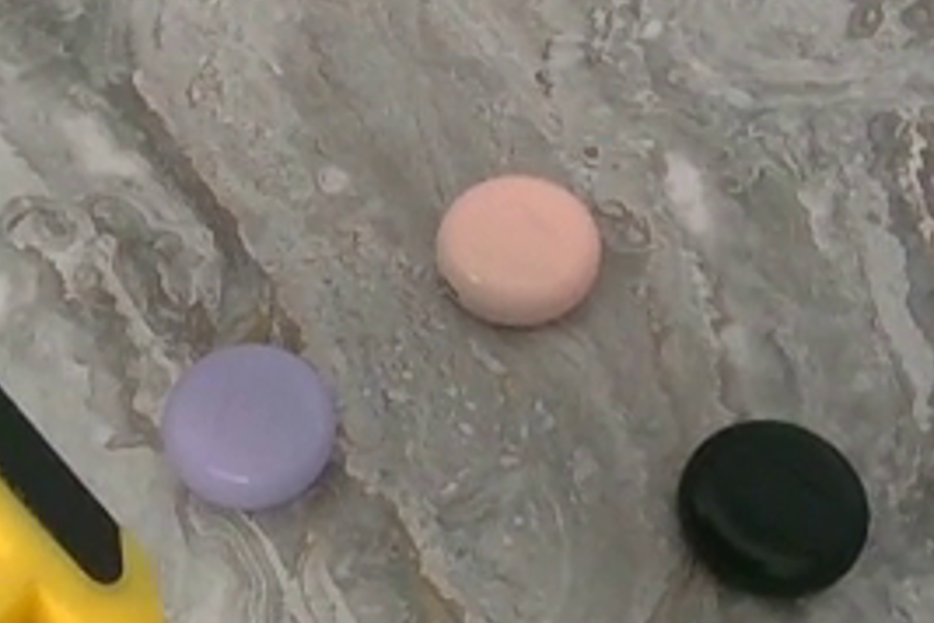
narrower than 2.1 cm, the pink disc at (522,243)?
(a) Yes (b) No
(b)
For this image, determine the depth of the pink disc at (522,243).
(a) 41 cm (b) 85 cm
(a)
